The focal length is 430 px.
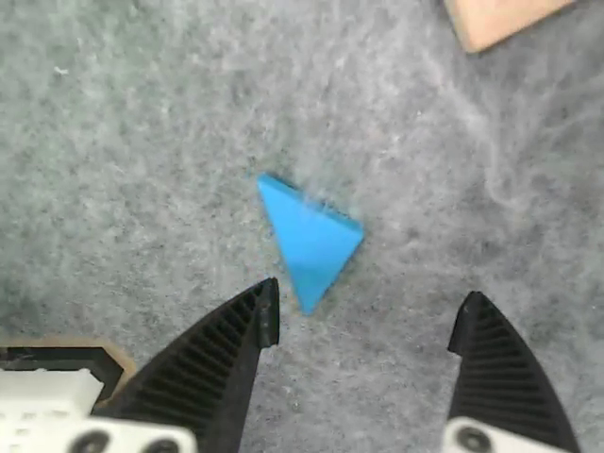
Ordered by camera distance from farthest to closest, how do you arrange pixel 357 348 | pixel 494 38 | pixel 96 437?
pixel 357 348 → pixel 494 38 → pixel 96 437

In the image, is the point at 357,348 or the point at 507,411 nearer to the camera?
the point at 507,411

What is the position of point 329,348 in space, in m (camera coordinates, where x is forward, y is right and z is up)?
(0.152, 0.012, -0.045)

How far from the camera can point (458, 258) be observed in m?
0.138

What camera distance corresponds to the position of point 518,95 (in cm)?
11.8

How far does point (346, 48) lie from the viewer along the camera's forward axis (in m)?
0.112

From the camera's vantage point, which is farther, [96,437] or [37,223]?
[37,223]

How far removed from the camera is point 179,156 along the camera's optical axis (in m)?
0.123

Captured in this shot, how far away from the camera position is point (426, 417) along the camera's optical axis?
0.166 metres

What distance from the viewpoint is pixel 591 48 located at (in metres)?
0.113

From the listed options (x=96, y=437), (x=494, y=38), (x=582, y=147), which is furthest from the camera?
(x=582, y=147)

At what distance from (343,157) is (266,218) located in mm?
30

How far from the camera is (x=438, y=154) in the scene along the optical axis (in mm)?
124

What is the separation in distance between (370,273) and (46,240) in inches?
4.04

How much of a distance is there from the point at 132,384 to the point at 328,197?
0.238 feet

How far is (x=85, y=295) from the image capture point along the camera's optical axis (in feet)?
0.468

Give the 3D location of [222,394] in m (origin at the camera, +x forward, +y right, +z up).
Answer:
(0.086, -0.015, -0.034)

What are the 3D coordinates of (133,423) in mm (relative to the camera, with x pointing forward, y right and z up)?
(76, -29, -36)

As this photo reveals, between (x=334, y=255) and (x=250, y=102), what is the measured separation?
5.0cm

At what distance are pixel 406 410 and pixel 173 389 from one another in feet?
0.360

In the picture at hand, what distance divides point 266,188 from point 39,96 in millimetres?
66

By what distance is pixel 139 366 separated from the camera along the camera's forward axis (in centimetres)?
15.5

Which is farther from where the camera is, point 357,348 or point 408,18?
point 357,348
